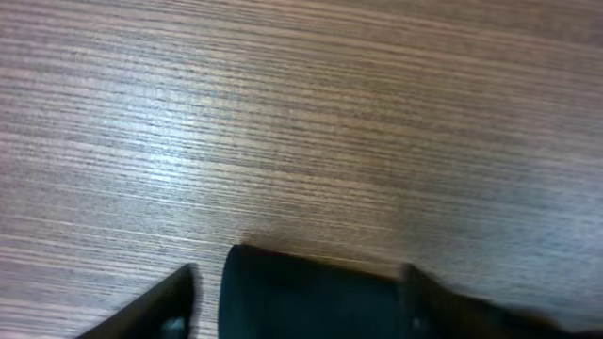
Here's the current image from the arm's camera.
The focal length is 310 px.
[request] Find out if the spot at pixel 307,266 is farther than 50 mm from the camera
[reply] Yes.
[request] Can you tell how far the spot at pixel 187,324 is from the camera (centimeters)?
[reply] 8.5 cm.
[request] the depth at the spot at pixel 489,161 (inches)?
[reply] 5.2 in.
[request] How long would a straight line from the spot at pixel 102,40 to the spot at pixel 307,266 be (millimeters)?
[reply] 131 mm.
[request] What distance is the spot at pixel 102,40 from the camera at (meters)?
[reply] 0.129 m.
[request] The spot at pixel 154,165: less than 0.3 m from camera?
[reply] Yes.
